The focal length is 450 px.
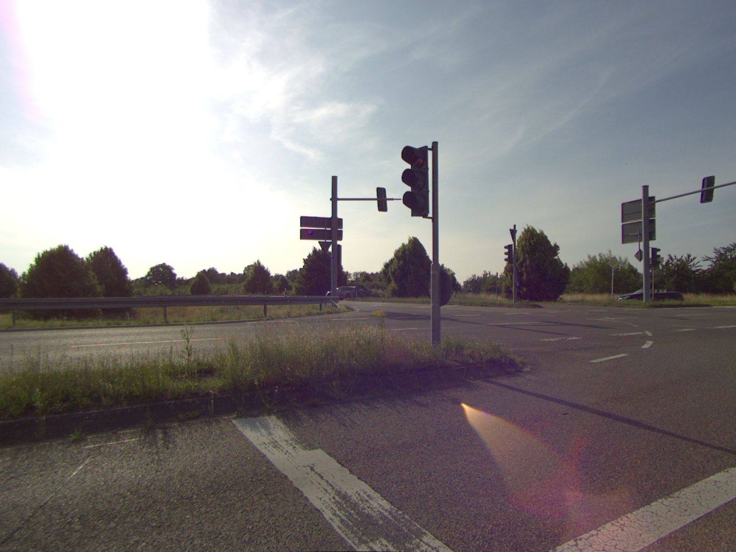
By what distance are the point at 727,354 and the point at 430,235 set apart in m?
6.80

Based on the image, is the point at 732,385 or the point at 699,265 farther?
the point at 699,265

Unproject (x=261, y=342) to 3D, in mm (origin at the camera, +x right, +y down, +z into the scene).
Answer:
(-1403, 844, 5932)

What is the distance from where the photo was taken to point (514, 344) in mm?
10103

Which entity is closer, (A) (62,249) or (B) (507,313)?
(B) (507,313)

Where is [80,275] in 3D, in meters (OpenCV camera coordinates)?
(-24.28, -0.02, 37.67)

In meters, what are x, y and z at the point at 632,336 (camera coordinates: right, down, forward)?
(6.88, 1.50, 11.97)

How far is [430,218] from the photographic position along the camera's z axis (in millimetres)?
8018

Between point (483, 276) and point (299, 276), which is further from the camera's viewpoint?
point (483, 276)

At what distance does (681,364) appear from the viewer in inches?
316

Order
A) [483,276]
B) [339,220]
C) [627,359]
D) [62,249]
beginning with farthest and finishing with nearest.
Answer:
1. [483,276]
2. [62,249]
3. [339,220]
4. [627,359]

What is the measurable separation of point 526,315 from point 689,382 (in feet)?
37.2

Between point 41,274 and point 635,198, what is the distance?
44.2 m

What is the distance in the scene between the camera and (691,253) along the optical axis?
2768 inches

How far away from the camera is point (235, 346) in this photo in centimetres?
644

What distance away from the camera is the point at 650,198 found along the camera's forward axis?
28.6 m

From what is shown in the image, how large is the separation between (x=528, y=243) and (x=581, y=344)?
3878cm

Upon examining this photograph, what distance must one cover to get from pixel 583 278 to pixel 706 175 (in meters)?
39.1

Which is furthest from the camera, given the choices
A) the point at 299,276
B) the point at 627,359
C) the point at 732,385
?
the point at 299,276

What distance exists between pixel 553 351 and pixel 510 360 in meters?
1.97

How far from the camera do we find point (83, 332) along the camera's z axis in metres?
10.7

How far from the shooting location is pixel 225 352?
6423 millimetres

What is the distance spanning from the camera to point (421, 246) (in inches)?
2272
